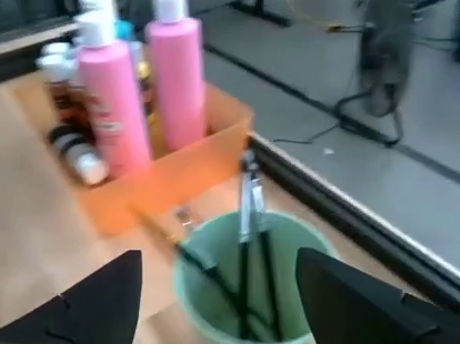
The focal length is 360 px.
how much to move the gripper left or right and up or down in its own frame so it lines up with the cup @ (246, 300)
right 2.1 cm, then down 7.5 cm
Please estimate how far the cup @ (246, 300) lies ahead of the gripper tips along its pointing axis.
approx. 8.2 cm
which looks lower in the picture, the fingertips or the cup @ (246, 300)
the cup @ (246, 300)
